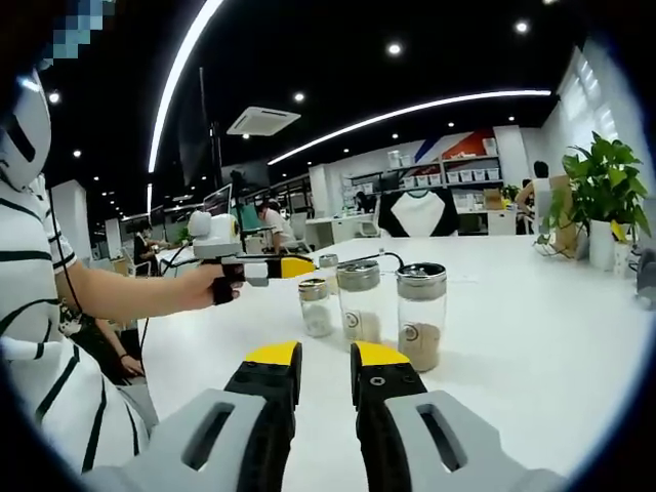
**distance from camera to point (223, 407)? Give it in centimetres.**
4.9 cm.

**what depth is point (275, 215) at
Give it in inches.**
101.0 in.

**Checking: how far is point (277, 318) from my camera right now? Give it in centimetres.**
41.1 cm.

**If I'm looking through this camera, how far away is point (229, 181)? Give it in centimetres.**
191.7 cm.

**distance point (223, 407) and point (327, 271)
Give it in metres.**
0.443 m.

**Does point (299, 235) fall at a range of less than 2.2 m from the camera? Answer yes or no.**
No.

